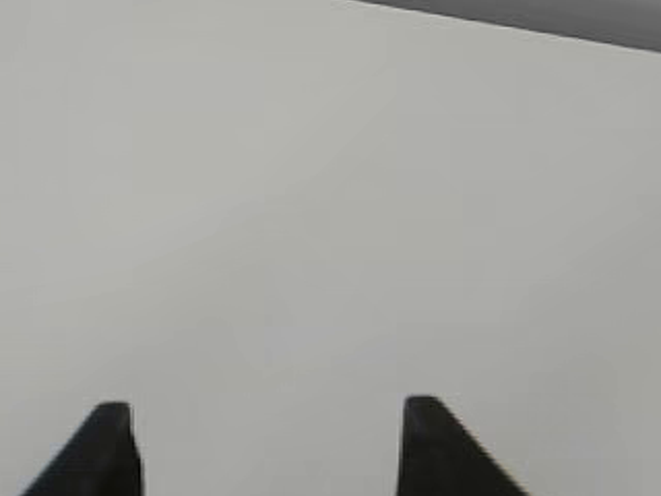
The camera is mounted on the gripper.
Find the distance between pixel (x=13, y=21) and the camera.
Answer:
59.6 centimeters
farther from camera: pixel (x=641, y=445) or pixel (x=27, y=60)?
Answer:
pixel (x=27, y=60)
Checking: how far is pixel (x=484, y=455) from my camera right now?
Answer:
10.5 centimeters
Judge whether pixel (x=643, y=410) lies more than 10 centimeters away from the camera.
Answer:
yep
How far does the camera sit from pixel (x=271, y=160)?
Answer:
45.0 centimeters
